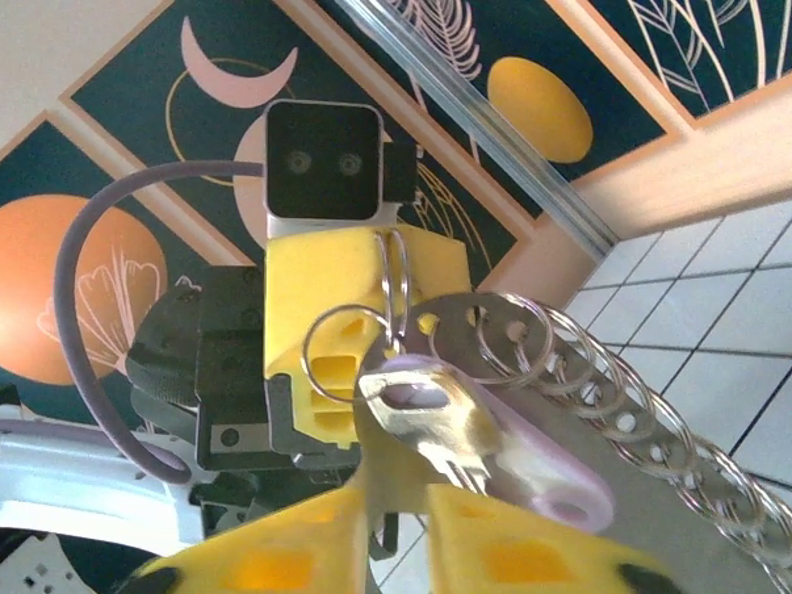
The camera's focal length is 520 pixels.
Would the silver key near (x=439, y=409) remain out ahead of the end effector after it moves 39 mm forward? Nope
